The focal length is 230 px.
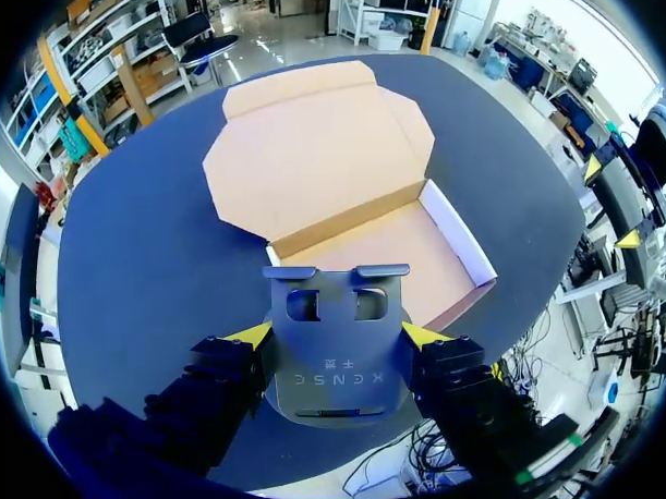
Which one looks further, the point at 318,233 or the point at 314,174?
the point at 318,233

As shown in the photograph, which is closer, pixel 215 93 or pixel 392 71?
pixel 215 93

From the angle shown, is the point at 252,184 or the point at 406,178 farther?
the point at 406,178

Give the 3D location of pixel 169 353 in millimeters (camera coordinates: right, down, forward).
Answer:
(-191, 124, 199)

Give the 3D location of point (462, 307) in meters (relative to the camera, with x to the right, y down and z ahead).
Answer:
(0.132, 0.061, 0.204)

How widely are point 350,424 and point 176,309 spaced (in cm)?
23.3

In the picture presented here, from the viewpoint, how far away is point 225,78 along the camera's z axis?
1.71 metres

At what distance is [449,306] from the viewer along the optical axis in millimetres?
225

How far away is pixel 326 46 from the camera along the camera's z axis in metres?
2.02

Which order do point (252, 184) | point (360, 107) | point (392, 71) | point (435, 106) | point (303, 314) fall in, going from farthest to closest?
point (392, 71) > point (435, 106) > point (360, 107) > point (252, 184) > point (303, 314)

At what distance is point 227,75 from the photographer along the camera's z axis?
1739 mm

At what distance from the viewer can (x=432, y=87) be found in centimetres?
39.5

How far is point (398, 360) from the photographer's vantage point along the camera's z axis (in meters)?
0.09

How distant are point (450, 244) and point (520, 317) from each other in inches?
5.85

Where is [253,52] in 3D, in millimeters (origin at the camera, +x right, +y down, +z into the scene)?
(-1034, -2468, 1980)

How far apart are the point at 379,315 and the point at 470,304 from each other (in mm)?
162

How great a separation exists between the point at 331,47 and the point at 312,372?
3162 millimetres

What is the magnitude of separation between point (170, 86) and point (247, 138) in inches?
99.16

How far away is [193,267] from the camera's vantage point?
0.24 metres

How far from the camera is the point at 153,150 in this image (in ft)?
1.02

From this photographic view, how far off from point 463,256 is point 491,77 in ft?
12.57

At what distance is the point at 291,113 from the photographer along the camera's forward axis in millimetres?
206

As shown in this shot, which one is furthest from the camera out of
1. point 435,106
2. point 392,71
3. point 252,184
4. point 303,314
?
point 392,71
